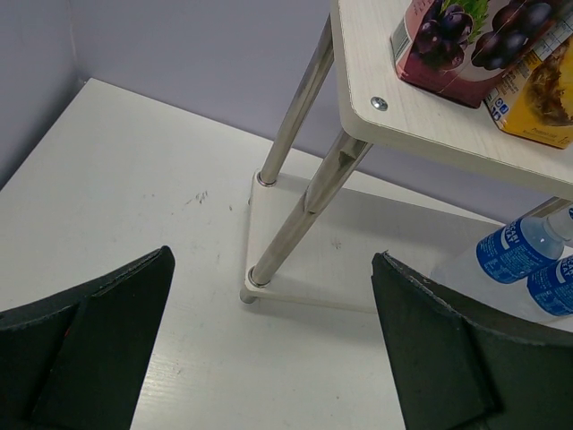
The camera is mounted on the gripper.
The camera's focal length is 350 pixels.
1. distance camera the point at (x=498, y=158)
Use centimeters. No need to be exact.
23cm
2. Can you estimate how far the point at (x=409, y=82) is from the point at (x=358, y=223), in centimeters? No need to be exact.
32cm
3. Let me know the depth of the point at (x=360, y=114). Use centimeters. No need to be exact.
21cm
